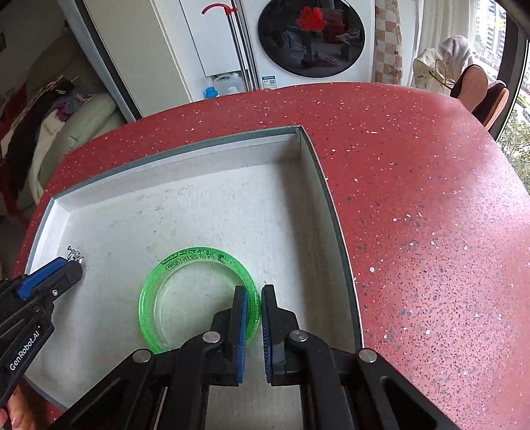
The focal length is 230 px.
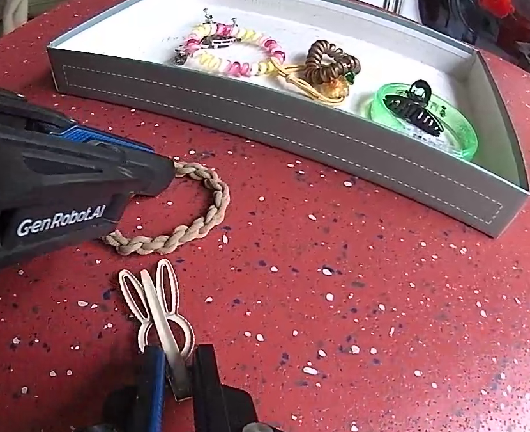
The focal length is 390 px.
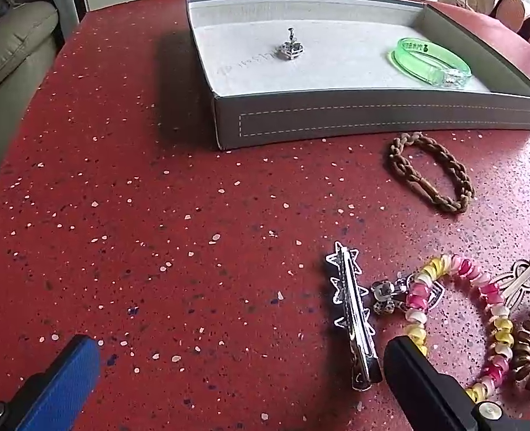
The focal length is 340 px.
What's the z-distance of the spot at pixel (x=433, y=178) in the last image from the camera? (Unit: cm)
I'd say 18.4 cm.
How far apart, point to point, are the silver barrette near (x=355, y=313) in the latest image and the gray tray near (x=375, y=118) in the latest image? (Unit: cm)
The distance is about 12.2 cm.
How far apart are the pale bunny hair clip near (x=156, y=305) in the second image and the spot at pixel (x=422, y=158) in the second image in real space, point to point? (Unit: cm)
Estimated: 13.9 cm.
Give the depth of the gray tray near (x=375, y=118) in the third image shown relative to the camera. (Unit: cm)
The gray tray near (x=375, y=118) in the third image shown sits about 19.2 cm away.
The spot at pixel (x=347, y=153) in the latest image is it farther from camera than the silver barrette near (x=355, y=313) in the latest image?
yes
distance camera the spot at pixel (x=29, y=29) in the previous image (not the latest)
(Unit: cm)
Depth: 31.6 cm.
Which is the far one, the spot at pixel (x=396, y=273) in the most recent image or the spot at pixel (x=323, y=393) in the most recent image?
That's the spot at pixel (x=396, y=273) in the most recent image.
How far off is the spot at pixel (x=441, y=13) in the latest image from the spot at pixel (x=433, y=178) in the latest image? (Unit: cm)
It's about 27.8 cm.
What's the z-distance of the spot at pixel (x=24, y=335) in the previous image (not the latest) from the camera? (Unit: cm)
Roughly 12.1 cm from the viewpoint.
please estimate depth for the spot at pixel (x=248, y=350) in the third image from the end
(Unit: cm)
It's roughly 11.2 cm from the lens.
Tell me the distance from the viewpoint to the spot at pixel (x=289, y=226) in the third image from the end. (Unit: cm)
Close to 15.4 cm.
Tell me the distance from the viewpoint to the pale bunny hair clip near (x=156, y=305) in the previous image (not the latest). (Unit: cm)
Depth: 13.6 cm.
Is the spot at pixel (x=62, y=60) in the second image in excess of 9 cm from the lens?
yes
